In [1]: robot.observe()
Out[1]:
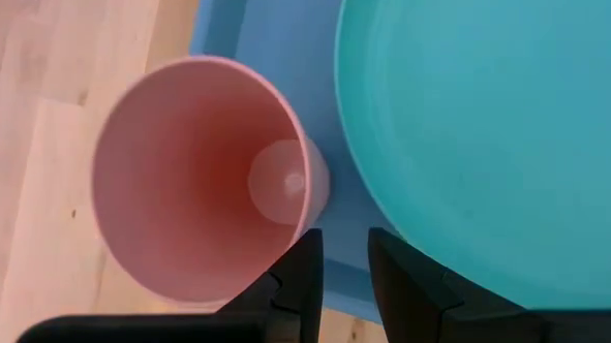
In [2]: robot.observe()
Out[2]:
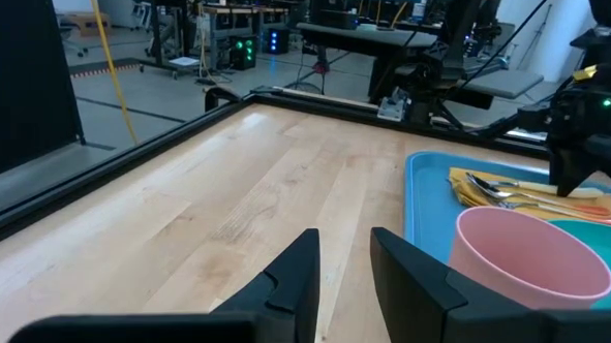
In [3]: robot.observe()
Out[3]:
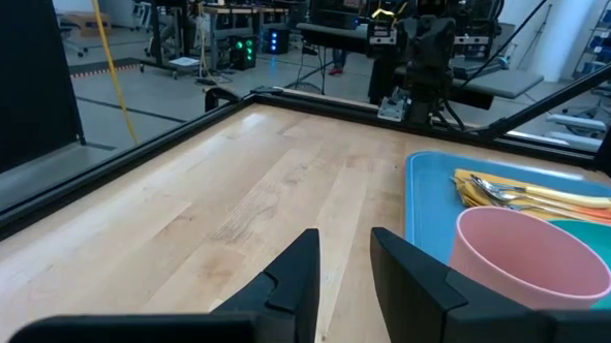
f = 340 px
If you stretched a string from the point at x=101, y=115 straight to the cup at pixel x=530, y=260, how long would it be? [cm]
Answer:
308
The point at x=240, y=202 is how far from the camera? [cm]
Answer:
40
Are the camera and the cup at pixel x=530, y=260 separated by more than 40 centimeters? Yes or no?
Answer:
No.
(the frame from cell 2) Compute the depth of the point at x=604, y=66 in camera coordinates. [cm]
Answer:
41
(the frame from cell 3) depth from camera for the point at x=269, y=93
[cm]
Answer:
80
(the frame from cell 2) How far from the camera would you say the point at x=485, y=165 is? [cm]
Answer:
52
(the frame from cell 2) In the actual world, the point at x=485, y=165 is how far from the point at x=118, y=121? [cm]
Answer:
272
